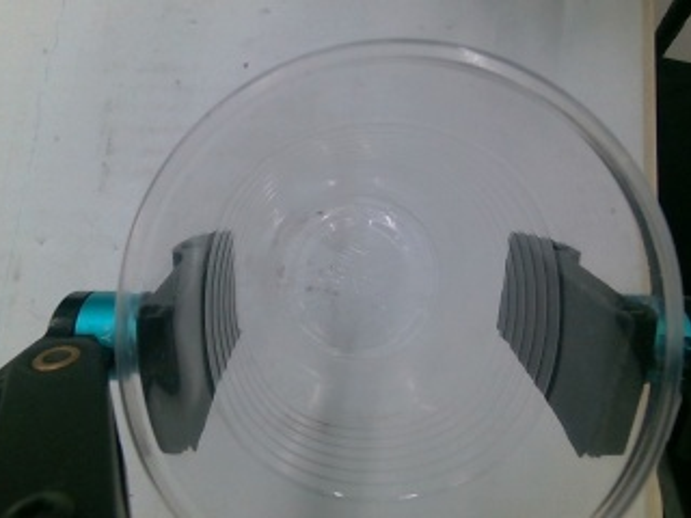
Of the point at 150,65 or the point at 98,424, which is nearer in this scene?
the point at 98,424

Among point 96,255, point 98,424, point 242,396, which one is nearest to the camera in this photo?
point 98,424

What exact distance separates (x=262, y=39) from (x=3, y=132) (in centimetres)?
14.0

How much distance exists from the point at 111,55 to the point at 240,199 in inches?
6.25

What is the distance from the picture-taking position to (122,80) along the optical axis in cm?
23.5

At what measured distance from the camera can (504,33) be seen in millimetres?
242

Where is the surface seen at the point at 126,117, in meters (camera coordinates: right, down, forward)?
(-0.111, -0.071, 0.231)

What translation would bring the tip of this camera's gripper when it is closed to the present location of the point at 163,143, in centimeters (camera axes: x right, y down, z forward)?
(-9.6, -6.5, 11.5)

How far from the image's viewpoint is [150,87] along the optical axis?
0.768 ft

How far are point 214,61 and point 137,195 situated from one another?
0.079 metres

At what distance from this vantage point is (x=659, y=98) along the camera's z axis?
1.230 ft

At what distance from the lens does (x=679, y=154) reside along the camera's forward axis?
1.168 feet

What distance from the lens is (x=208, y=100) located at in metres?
0.233

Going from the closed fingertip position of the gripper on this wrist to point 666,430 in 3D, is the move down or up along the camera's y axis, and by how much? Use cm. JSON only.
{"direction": "down", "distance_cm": 1.8}

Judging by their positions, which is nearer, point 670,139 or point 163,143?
point 163,143

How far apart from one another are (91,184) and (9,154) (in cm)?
4.7

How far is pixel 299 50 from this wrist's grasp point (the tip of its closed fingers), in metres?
0.171

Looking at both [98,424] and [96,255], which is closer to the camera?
[98,424]

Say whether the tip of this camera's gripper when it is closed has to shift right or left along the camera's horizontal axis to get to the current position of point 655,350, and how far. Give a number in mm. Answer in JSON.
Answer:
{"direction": "right", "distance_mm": 44}

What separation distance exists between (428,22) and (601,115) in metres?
0.098

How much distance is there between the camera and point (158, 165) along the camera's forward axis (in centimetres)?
22.7

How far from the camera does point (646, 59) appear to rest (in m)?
0.241

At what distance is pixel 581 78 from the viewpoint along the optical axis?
23.8 cm

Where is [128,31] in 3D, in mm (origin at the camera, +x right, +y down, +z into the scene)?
(-114, -119, 239)

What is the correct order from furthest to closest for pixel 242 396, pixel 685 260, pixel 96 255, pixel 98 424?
1. pixel 685 260
2. pixel 96 255
3. pixel 242 396
4. pixel 98 424

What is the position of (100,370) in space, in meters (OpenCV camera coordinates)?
(-0.035, 0.016, 0.066)

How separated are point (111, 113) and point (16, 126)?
0.049 meters
